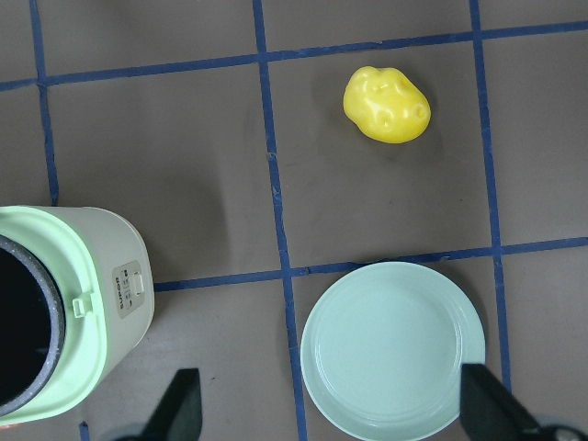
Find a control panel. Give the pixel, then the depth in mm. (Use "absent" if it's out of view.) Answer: (131, 290), 384 millimetres
